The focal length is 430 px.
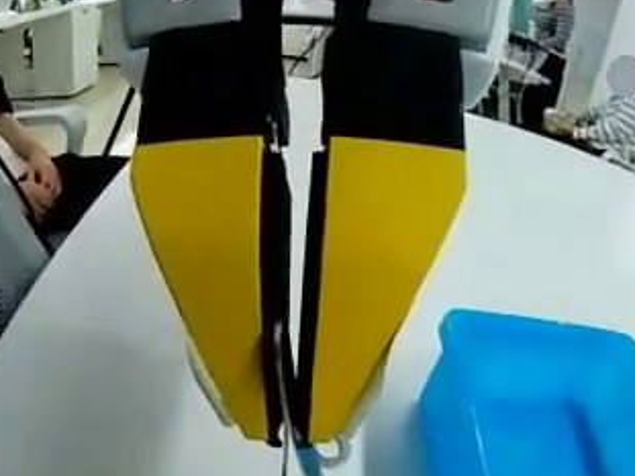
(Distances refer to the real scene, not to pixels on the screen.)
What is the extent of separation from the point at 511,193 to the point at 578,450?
0.32 metres

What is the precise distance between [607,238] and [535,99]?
6.677 feet

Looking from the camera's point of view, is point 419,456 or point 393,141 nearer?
point 393,141

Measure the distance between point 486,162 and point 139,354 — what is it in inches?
18.05

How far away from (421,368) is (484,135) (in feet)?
1.63

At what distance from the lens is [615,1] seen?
307.8cm

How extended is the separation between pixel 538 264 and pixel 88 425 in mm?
335

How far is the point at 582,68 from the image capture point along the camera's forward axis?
3501 mm

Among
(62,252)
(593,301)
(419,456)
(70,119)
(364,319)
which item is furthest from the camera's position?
(70,119)

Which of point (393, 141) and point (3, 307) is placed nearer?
point (393, 141)

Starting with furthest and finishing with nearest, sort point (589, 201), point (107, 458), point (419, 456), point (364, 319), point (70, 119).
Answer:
point (70, 119) → point (589, 201) → point (419, 456) → point (107, 458) → point (364, 319)

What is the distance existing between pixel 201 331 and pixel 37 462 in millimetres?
144

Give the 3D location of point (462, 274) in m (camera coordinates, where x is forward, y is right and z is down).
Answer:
(0.291, 0.102, 0.024)

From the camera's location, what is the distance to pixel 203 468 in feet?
0.49

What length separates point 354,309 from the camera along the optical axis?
5.9 centimetres

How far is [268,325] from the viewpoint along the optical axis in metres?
0.06

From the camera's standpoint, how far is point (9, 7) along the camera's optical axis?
2.52 meters

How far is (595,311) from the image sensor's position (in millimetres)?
287

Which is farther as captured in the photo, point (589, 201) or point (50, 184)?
point (50, 184)

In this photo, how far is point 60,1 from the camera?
2.68m

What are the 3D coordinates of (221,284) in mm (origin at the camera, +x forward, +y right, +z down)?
(59, -13, 6)

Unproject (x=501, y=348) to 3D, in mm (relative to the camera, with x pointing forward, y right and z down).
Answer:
(181, 85, 48)

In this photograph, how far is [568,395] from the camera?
0.20m
